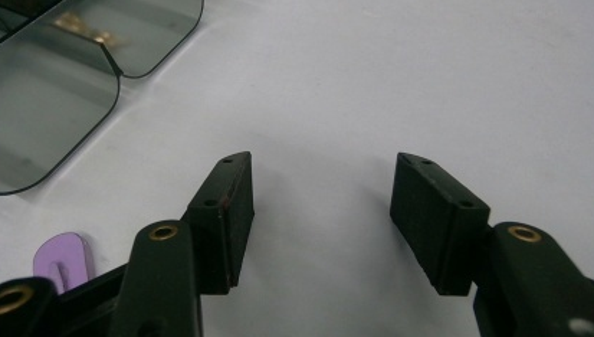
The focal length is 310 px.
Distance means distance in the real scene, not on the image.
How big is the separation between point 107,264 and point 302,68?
10.8 centimetres

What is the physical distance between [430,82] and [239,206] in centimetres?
10.6

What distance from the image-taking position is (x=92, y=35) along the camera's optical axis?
151 mm

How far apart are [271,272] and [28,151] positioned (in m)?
0.104

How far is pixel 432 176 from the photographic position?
7.3cm

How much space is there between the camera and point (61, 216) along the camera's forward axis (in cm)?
10.7

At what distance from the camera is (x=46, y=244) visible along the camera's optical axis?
96mm

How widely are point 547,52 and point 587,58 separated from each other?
0.057 feet

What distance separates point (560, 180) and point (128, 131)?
6.51 inches

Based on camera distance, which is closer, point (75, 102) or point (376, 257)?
point (376, 257)

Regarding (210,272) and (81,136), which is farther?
(81,136)

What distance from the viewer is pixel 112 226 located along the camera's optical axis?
105 mm

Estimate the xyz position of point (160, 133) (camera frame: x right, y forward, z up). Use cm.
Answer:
(-5.4, 12.4, 1.4)

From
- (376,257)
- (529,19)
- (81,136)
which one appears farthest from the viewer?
(529,19)

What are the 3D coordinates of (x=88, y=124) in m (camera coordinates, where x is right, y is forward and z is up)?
(-0.084, 0.125, 0.018)

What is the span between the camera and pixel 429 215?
0.069 meters

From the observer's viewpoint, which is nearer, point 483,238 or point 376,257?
point 483,238

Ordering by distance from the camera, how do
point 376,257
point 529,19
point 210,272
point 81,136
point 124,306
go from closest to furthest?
point 124,306 < point 210,272 < point 376,257 < point 81,136 < point 529,19

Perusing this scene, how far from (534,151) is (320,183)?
8.4 cm

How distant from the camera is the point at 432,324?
9.0cm

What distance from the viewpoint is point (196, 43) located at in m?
0.150

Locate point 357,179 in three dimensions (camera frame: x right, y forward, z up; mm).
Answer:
(22, 114, -4)

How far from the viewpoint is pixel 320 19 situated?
0.160 m
